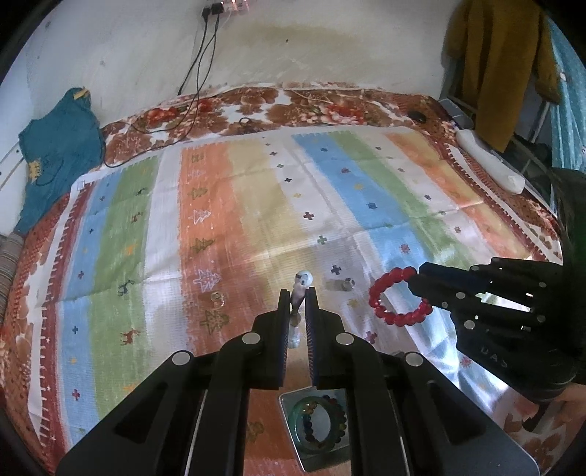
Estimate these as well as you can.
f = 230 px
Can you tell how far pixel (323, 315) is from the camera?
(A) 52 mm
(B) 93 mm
B
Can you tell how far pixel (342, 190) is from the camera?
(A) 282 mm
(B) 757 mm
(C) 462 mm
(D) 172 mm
C
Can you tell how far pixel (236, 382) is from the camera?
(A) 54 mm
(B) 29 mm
A
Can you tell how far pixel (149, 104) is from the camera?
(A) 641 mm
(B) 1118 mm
A
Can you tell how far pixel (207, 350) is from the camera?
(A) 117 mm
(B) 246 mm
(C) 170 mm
B
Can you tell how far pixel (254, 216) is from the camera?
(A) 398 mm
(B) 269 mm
A
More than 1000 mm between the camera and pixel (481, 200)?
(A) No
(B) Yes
A
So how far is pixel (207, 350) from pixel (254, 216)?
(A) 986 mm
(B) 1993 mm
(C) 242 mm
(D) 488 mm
C
